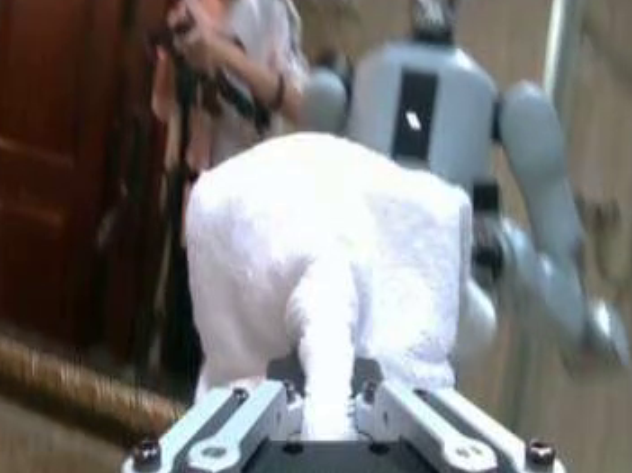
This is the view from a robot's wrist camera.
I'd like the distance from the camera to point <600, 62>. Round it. 232 centimeters
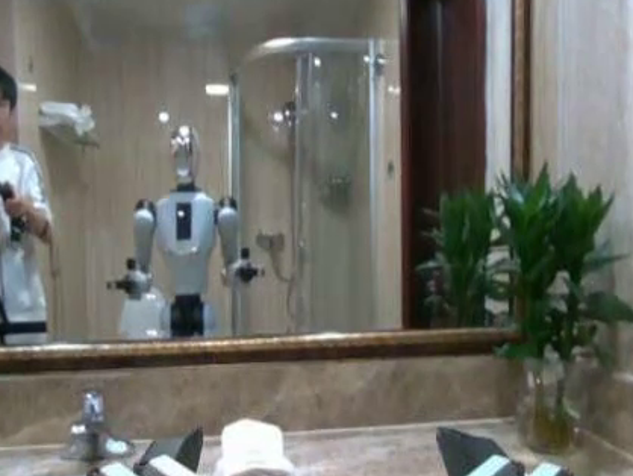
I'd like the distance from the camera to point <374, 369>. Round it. 114 centimeters
